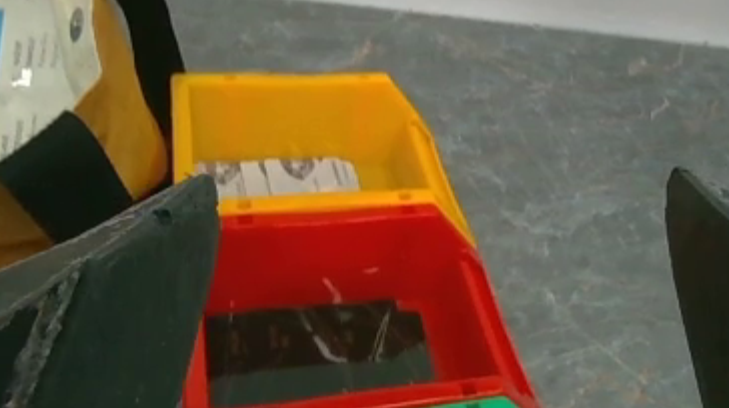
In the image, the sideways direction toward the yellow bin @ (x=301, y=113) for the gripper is left.
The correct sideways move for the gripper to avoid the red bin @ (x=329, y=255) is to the right.
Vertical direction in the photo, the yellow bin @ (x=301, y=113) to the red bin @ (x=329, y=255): down.
